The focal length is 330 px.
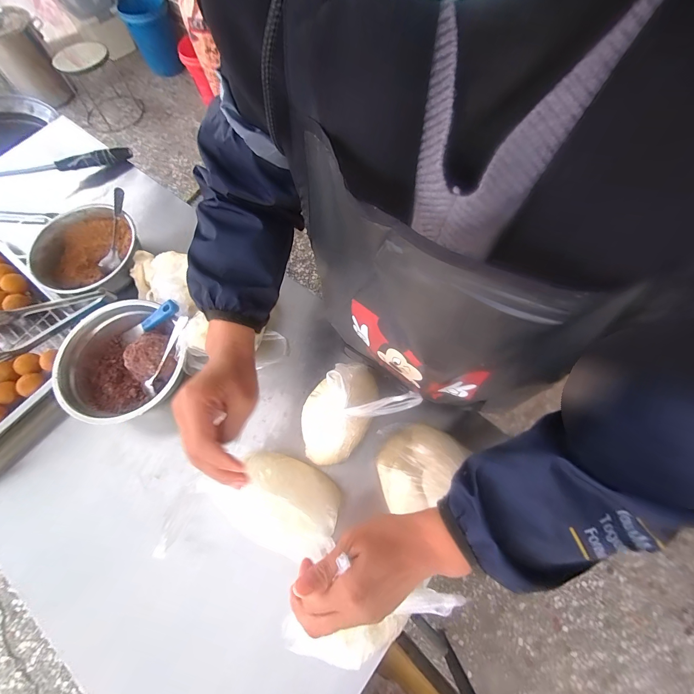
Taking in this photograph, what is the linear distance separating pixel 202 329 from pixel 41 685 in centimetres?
147.4

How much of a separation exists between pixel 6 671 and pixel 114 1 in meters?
3.09

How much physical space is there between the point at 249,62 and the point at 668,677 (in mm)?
1913

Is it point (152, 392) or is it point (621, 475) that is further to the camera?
point (152, 392)

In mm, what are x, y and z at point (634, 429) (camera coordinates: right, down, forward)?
(194, 56, 225)

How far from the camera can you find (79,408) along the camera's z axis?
0.50 m

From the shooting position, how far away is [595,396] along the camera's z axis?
24.8 centimetres

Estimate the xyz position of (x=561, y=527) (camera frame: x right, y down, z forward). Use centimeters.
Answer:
(15.1, 12.8, 23.5)

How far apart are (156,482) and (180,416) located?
31.9cm

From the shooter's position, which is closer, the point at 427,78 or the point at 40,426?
the point at 427,78

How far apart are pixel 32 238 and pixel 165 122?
1770 mm

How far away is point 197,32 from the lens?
4.727ft

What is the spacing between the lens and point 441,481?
0.41 m

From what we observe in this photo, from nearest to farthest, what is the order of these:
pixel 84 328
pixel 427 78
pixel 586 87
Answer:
pixel 586 87, pixel 427 78, pixel 84 328

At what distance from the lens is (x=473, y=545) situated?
0.799ft

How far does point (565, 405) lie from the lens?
0.859 ft

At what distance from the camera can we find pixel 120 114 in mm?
1997

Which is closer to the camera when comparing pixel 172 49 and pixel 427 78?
pixel 427 78

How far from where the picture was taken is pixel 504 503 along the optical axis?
245 mm

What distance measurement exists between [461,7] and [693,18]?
0.08 meters

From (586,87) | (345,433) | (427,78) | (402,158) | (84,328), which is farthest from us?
(84,328)

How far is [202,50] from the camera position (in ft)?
4.90

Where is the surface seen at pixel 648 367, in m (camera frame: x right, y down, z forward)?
(0.207, 0.014, 0.229)
